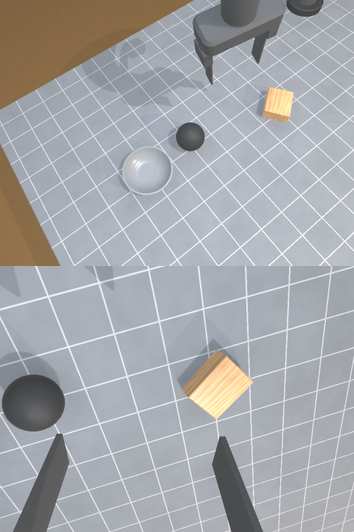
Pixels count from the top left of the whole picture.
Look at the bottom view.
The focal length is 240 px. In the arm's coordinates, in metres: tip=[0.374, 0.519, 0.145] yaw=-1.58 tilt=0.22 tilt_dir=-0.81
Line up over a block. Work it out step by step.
Block: pixel (217, 384)
Going straight down, the gripper lands at: (120, 362)
Error right in the picture ~ 0.108 m
Error up in the picture ~ -0.021 m
Picture right, in the arm's axes = (cos(yaw), sin(yaw)) = (cos(-1.58), sin(-1.58)) = (-0.009, -1.000)
Picture up, in the arm's axes = (-sin(yaw), cos(yaw)) = (1.000, -0.009)
Move = error right * picture right + error up * picture up = 0.108 * (-0.009, -1.000) + (-0.021) * (1.000, -0.009) = (-0.022, -0.108) m
New position = tip + move = (0.374, 0.519) + (-0.022, -0.108) = (0.352, 0.411) m
Distance to move = sqrt((-0.022)**2 + (-0.108)**2) = 0.110 m
Lined up before moving (within 0.02 m)? 0.110 >= 0.02, so no
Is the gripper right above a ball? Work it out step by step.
Ball: pixel (33, 403)
Going straight down, the gripper lands at: (120, 362)
Error right in the picture ~ -0.084 m
Error up in the picture ~ -0.020 m
Picture right, in the arm's axes = (cos(yaw), sin(yaw)) = (cos(-1.58), sin(-1.58)) = (-0.009, -1.000)
Picture up, in the arm's axes = (-sin(yaw), cos(yaw)) = (1.000, -0.009)
Move = error right * picture right + error up * picture up = -0.084 * (-0.009, -1.000) + (-0.020) * (1.000, -0.009) = (-0.019, 0.084) m
New position = tip + move = (0.374, 0.519) + (-0.019, 0.084) = (0.355, 0.603) m
Distance to move = sqrt((-0.019)**2 + 0.084**2) = 0.086 m
Lined up (within 0.02 m)? 0.086 >= 0.02, so no
